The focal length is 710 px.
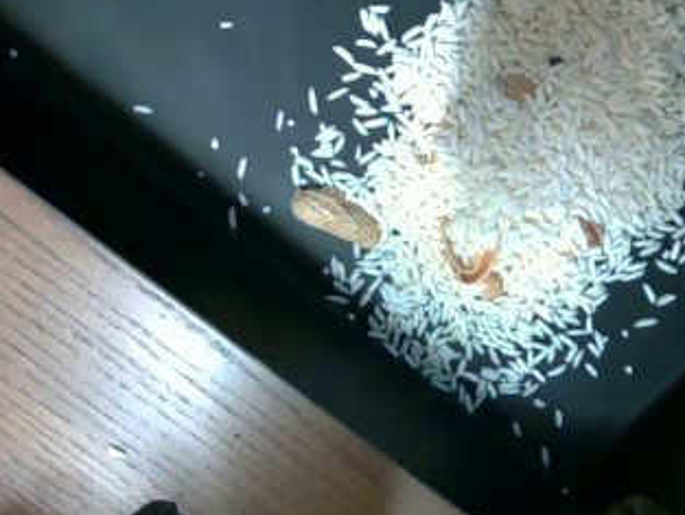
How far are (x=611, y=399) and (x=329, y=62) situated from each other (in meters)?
0.137

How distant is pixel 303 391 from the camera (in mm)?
190

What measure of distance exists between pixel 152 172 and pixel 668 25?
0.153 meters

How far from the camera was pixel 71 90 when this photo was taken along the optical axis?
21.5 cm

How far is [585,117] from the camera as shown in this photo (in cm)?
19.6

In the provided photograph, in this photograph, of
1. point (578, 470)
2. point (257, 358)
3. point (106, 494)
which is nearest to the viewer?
point (257, 358)

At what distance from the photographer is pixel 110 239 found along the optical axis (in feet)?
0.610

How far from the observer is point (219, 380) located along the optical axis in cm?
24.1

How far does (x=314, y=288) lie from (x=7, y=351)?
4.29 inches

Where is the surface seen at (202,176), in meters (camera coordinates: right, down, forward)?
(-0.042, -0.024, 0.218)

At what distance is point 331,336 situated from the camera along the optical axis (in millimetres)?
220

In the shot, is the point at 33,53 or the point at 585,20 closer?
the point at 585,20

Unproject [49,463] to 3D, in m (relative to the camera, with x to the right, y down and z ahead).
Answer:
(-0.105, 0.074, 0.258)

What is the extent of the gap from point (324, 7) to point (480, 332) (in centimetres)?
10.6

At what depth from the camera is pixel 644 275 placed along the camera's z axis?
8.29 inches

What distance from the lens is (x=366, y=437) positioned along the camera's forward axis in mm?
192

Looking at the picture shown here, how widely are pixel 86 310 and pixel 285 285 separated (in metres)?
0.069

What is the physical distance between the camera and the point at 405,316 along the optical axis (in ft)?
0.732

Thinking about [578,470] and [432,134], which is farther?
[578,470]

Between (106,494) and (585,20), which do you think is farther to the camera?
(106,494)

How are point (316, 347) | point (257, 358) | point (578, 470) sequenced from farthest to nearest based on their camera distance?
1. point (578, 470)
2. point (316, 347)
3. point (257, 358)

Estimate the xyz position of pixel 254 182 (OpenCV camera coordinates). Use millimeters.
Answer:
(-26, -22, 216)

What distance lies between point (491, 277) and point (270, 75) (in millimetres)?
88
